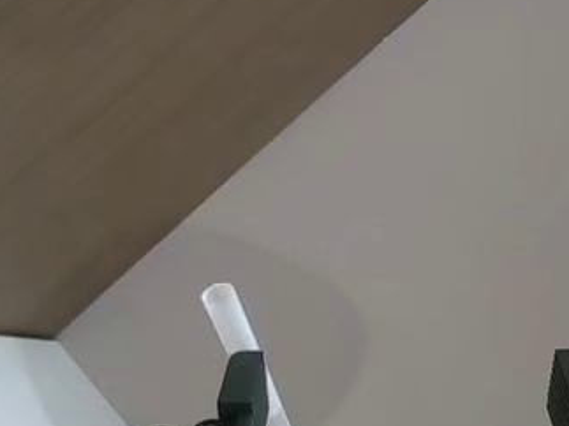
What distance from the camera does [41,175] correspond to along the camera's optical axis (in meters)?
0.56

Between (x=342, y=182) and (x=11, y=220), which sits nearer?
(x=11, y=220)

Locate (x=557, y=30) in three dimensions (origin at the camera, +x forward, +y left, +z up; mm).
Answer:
(717, -293, 197)

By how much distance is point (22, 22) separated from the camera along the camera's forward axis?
423 mm

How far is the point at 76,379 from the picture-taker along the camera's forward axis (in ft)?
2.52

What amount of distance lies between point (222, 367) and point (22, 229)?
0.29 m

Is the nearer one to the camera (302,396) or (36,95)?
(36,95)

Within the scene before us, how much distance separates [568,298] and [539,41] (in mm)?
278

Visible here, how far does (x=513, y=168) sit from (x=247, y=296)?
1.071 feet

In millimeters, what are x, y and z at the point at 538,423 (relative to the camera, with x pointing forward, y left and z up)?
(688, -264, -220)

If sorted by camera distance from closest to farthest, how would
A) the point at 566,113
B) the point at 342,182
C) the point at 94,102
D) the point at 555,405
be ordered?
the point at 555,405, the point at 94,102, the point at 566,113, the point at 342,182

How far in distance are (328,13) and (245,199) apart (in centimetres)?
24.3

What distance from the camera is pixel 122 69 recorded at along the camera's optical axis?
520mm

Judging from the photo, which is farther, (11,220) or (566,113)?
(566,113)

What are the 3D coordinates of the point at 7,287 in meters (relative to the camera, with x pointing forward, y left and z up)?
(0.655, 0.244, -0.067)

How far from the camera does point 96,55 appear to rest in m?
0.49

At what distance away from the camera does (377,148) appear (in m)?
0.78

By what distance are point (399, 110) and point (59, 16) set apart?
422 millimetres

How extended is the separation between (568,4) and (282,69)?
1.039ft

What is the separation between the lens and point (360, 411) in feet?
2.44

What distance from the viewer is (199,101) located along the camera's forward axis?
2.065 feet

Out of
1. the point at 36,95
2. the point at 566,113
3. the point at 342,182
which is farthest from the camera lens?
the point at 342,182

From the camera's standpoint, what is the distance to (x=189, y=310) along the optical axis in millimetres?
806
